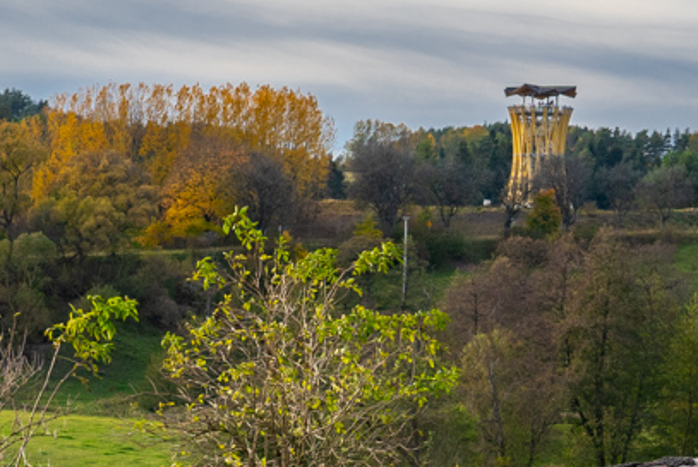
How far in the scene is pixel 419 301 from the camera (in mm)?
62763

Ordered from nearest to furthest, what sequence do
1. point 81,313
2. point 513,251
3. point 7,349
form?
point 7,349, point 81,313, point 513,251

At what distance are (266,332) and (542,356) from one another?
2997cm

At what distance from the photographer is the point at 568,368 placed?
1520 inches

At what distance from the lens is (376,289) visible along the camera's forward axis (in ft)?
209

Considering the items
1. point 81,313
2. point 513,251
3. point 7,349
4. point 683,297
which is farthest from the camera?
point 513,251

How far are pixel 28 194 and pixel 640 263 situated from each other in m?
42.9

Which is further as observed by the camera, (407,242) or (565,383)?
(407,242)

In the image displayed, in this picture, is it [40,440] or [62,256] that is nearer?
[40,440]

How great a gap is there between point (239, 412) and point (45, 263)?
56073 mm

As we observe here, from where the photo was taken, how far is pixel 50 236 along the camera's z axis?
235 ft

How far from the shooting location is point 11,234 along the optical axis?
237ft

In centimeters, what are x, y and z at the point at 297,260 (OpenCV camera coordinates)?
(-56, 30, 1194)

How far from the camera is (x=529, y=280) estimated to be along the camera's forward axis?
4632 centimetres

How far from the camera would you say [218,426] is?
1053 centimetres

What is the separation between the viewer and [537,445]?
3816 centimetres

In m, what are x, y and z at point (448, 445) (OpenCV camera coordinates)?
(2.97, 6.31, 31.88)

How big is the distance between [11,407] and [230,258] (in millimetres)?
3221

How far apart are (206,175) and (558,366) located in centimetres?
4617

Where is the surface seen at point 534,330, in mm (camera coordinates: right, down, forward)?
(7116, 3732, 41354)

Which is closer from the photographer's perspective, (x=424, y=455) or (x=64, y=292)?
(x=424, y=455)

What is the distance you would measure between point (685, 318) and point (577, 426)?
617 cm

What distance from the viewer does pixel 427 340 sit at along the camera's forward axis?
11.2 m
